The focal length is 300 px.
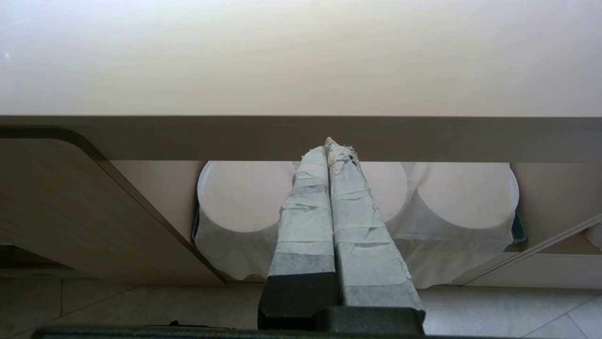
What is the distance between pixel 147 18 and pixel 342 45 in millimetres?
252

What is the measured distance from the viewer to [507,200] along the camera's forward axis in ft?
2.282

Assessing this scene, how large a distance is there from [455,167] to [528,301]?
66.4cm

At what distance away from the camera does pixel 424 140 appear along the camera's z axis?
333 mm

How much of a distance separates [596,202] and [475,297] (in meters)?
0.589

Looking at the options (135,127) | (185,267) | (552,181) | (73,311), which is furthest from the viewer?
(73,311)

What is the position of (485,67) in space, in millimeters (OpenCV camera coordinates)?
(204, -117, 331)

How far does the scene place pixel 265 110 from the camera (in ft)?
0.981

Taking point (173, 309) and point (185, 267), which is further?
point (173, 309)

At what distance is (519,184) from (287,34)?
2.297ft

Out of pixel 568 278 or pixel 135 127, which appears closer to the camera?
pixel 135 127

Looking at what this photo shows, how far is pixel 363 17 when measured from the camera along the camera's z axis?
383 millimetres

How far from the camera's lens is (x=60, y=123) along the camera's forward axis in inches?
11.95

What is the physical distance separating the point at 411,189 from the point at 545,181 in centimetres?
29.3

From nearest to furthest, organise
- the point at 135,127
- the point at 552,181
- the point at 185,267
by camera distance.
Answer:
the point at 135,127 → the point at 552,181 → the point at 185,267

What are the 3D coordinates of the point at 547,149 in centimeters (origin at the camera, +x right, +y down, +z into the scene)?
(28.5, -2.6, 34.5)

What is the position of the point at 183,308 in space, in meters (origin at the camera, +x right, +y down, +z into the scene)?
(-0.403, 0.464, 1.016)

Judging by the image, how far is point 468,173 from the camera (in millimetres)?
723

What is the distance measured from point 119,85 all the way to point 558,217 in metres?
0.836

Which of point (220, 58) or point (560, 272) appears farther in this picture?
point (560, 272)

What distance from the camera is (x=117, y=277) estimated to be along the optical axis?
0.937 metres

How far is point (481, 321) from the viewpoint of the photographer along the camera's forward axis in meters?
0.970

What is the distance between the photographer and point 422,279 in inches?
33.66
